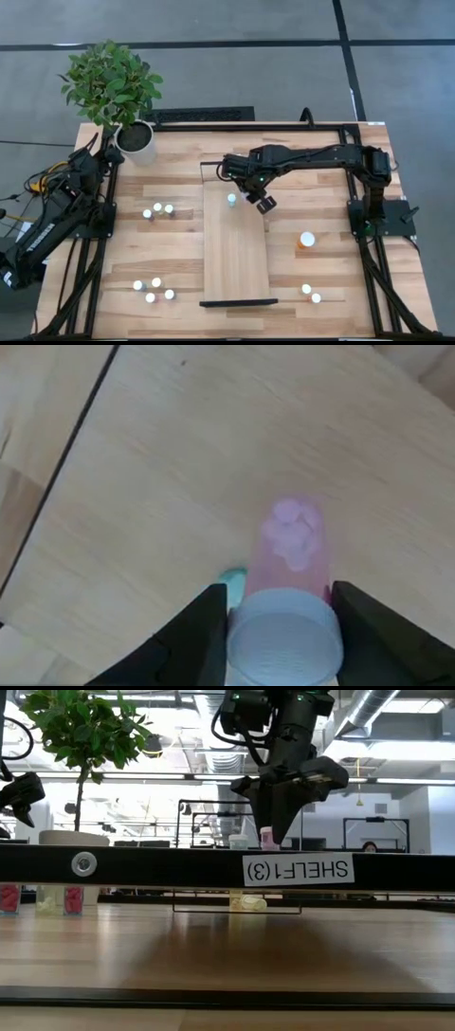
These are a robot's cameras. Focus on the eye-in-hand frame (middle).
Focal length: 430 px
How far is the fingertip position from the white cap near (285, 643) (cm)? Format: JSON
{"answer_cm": 2.2}

